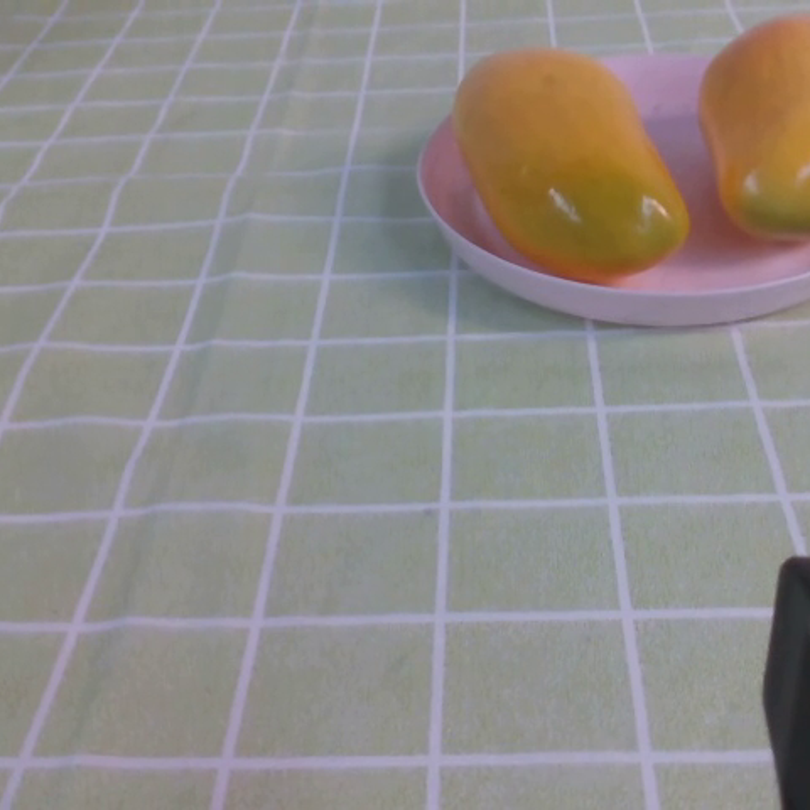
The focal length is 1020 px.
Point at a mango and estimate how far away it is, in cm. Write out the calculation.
Position in the image: (572, 178)
Opposite edges: (482, 205), (642, 125)
Size in pixels = sqrt((642 - 482)^2 + (205 - 125)^2) = 179 px
True size ≈ 6.2 cm
Distance from the camera = focal length * true size / size in pixels = 1020 * 6.2 / 179 = 35.3 cm
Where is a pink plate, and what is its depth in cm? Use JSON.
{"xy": [729, 277], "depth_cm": 36.8}
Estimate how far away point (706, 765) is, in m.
0.230
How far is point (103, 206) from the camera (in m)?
0.442
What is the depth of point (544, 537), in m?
0.283
